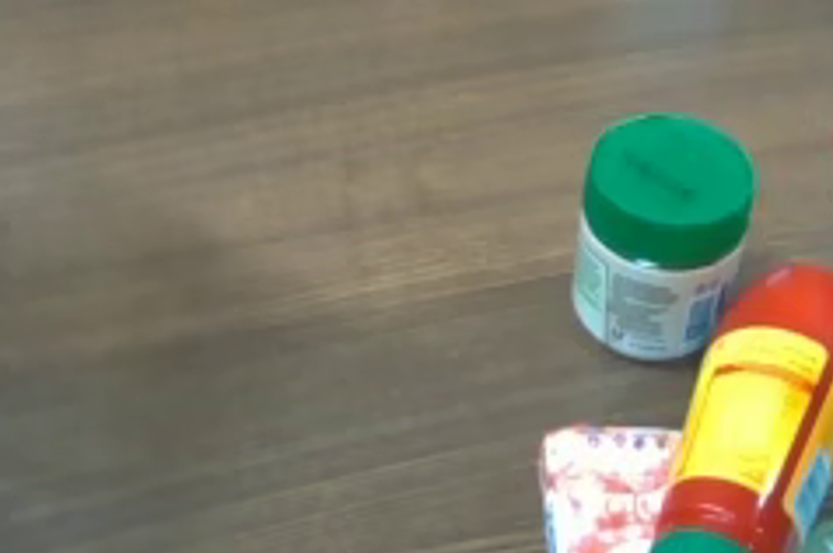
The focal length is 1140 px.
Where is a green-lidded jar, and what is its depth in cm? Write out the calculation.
Location: (673, 169)
Opposite edges: (628, 355), (688, 117)
Size in the image = sqrt((688 - 628)^2 + (355 - 117)^2) = 245 px
True size: about 10.2 cm
Depth = focal length * true size / size in the image = 1140 * 10.2 / 245 = 47.5 cm
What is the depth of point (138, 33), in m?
0.659
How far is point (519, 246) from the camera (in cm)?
53.2
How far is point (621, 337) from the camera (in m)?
0.475
